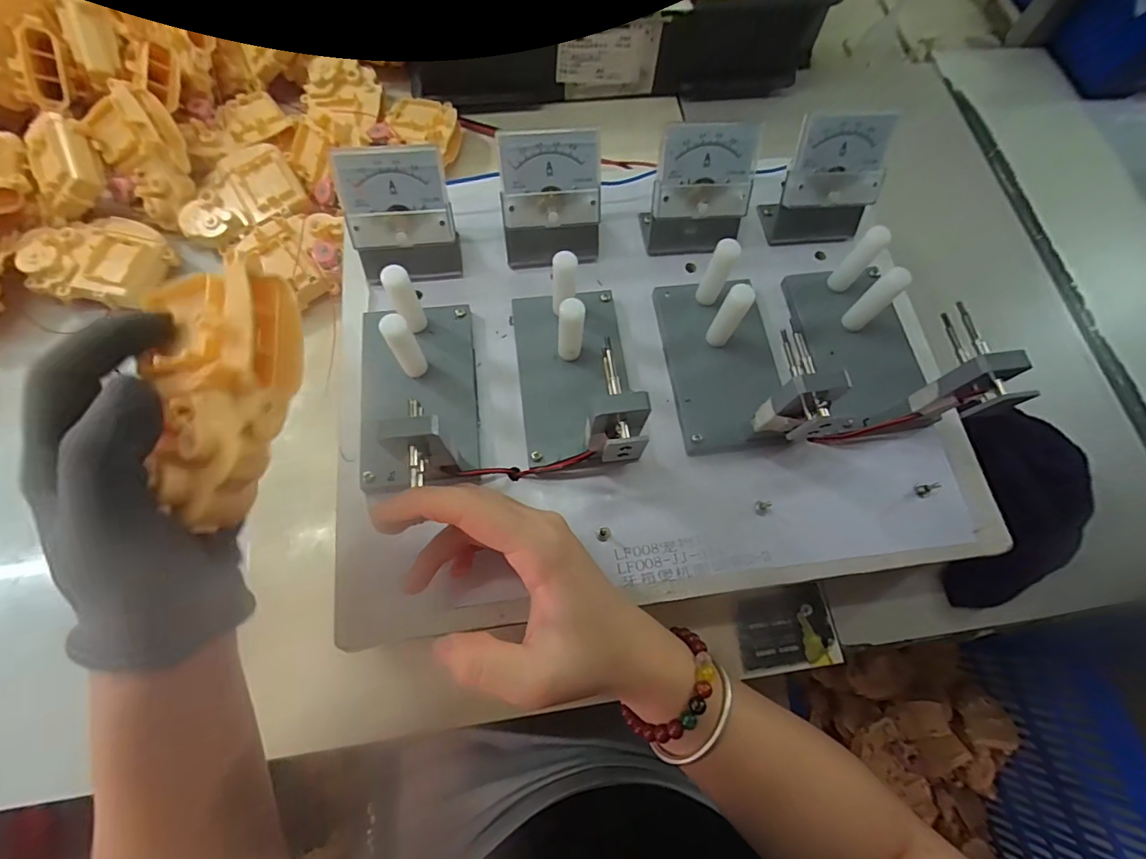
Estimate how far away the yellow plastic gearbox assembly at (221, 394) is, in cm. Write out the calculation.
Opposite edges: (230, 253), (230, 527)
True size ~ 10.0 cm
Apparent size = 527 - 253 = 274 px
Focal length ~ 490 px
Distance = focal length * true size / apparent size = 490 * 10.0 / 274 = 17.9 cm
